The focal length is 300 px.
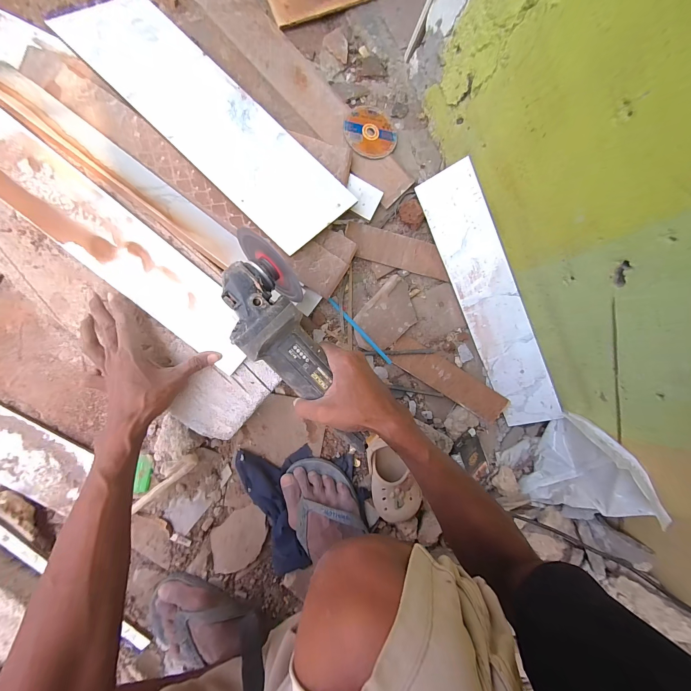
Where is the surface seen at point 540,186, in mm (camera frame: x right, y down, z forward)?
(267, -217, 414)

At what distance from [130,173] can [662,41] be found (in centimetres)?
59.3

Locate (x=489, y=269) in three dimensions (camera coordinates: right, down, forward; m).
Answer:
(0.256, -0.136, 0.540)

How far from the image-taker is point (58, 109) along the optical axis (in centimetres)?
41.2

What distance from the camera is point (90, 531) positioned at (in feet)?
0.916

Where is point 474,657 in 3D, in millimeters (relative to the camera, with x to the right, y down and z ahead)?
(67, 163, 158)

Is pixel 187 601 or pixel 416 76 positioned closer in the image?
pixel 187 601

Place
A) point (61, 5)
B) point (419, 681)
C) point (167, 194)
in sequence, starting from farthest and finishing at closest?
point (61, 5) → point (167, 194) → point (419, 681)

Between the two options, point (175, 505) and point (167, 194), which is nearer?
point (167, 194)

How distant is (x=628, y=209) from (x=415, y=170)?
0.351m

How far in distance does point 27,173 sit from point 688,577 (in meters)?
1.111

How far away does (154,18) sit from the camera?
0.492 m

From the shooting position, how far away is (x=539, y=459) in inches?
23.31

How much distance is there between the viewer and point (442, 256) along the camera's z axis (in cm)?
57.0

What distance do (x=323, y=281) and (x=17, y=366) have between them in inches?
20.07

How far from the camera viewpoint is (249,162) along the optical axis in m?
0.469

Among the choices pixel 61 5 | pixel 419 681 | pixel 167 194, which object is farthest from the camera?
pixel 61 5

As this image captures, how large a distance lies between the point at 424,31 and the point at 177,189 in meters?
0.472

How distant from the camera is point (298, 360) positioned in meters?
0.333

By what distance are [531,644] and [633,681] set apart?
0.245 ft

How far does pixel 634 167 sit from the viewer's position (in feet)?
1.035

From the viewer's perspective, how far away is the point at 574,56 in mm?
319

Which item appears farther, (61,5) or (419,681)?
(61,5)
